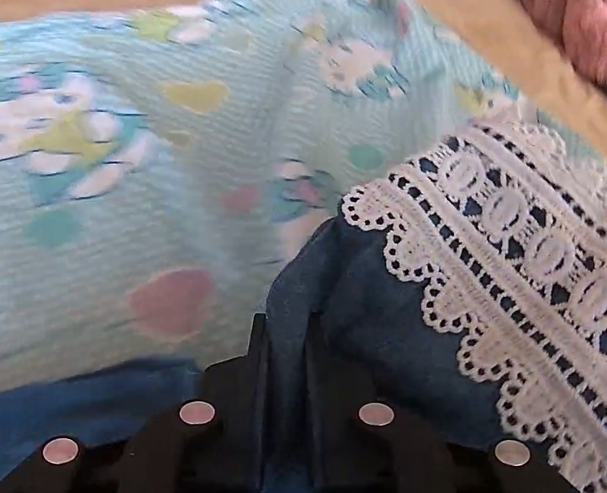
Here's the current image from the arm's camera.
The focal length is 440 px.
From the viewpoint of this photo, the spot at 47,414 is 4.0 inches away.
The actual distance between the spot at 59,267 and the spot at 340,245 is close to 4.4 inches.
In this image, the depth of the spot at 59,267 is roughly 6.1 inches.
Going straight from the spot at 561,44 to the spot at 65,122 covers 28.3 inches.
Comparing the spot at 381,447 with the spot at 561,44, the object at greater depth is the spot at 561,44.
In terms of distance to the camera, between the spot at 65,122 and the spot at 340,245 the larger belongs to the spot at 65,122.
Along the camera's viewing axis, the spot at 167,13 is 10.5 inches out.
